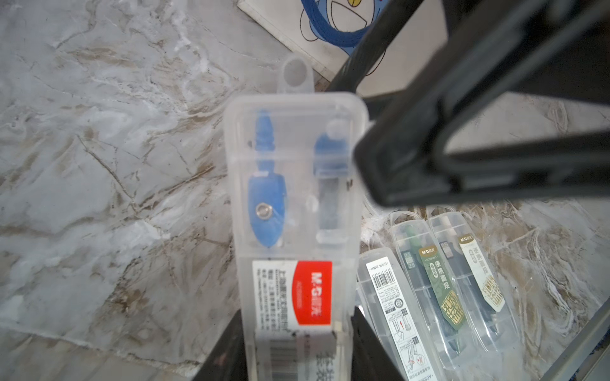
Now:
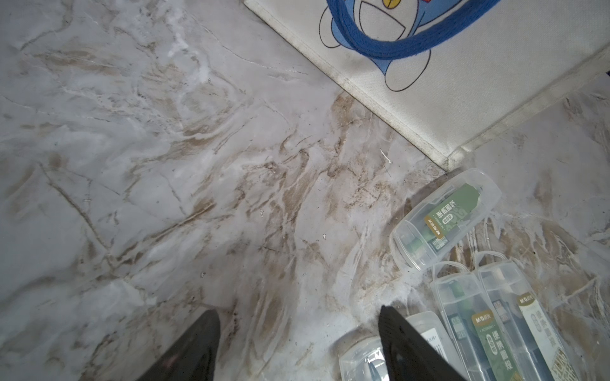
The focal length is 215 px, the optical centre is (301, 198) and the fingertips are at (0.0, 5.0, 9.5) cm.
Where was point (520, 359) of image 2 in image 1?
[459, 284]
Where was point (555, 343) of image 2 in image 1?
[487, 271]
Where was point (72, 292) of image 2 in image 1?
[106, 228]
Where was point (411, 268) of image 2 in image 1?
[374, 217]
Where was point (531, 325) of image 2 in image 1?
[468, 258]
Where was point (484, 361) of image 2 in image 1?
[427, 282]
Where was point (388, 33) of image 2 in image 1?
[354, 27]
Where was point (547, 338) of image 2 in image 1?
[481, 267]
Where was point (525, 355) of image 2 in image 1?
[462, 280]
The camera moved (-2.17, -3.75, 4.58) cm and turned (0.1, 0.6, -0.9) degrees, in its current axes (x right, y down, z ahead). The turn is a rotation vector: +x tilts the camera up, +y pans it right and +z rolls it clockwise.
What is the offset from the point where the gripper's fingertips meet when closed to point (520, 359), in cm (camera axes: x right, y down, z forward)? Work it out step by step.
Match in image 1: (459, 284)
Lens distortion: small
Without the rotation = (459, 284) rotated by (-0.1, -0.6, 0.9) degrees = (454, 286)
Parallax in y = 286 - 359 = -73 px
Pixels from centre = 286 - 198 = 88 px
Depth = (focal length * move down - pixels from centre * move ahead) / parallax = (215 * (-3.75) - 88 * 4.58) / (-73) = (-806.25 - 403.04) / (-73) = -1209.29 / (-73) = 16.6 cm
Right of the camera ~ 17.1 cm
Down from the camera ~ 11.7 cm
From the fingertips = (right, down, depth) - fingertips = (17.1, 11.7, 16.6) - (0.0, 5.0, 9.5) = (17.1, 6.7, 7.1) cm
If I closed now, would that point be between the fingertips? no
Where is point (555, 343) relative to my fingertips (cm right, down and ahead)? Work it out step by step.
Match in image 1: (487, 271)
Lens distortion: small
Without the rotation = (487, 271) rotated by (-0.1, -0.6, 0.9) degrees = (482, 274)
Parallax in x = 482 - 555 = -73 px
Pixels from centre = 482 - 301 = 181 px
Depth = (focal length * move right - pixels from centre * move ahead) / parallax = (215 * (-2.17) - 181 * 4.58) / (-73) = (-466.55 - 828.98) / (-73) = -1295.53 / (-73) = 17.7 cm
Right of the camera ~ 21.1 cm
Down from the camera ~ 11.1 cm
From the fingertips = (right, down, depth) - fingertips = (21.1, 11.1, 17.7) - (0.0, 5.0, 9.5) = (21.1, 6.1, 8.2) cm
If I closed now, would that point be between the fingertips? no
